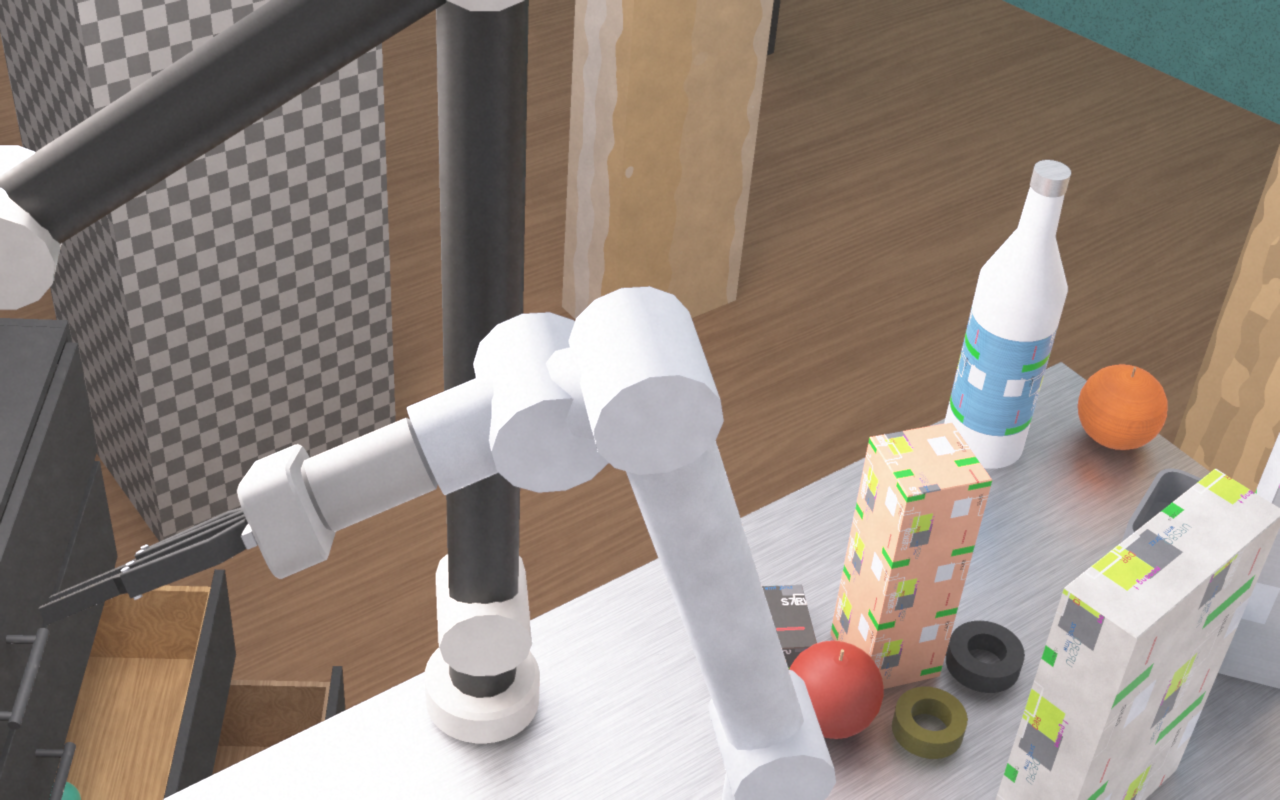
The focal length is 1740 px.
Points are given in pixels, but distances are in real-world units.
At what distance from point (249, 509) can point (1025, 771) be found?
59.7 cm

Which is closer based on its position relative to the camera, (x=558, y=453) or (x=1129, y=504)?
(x=558, y=453)

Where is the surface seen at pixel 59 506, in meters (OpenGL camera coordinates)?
(-0.580, -0.106, -1.734)

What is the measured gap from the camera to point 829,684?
1.306 metres

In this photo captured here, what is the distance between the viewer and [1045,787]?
1.192 m

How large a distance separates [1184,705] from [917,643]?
0.688 ft

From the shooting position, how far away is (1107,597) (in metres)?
1.092

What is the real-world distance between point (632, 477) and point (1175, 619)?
395 millimetres

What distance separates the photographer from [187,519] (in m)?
2.678

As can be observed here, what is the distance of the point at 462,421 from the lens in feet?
3.046

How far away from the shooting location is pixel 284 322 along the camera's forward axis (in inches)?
101.16

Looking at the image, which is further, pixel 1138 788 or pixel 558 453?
pixel 1138 788

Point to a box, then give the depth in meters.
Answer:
(910, 550), 1.283 meters

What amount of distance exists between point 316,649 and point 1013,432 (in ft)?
4.348

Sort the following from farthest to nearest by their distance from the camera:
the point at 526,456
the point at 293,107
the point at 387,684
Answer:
the point at 387,684
the point at 293,107
the point at 526,456

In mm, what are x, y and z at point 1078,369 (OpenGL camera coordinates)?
(805, 56, -3183)

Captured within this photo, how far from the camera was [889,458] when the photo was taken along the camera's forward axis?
1271 mm

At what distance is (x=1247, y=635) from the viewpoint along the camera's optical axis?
1390mm
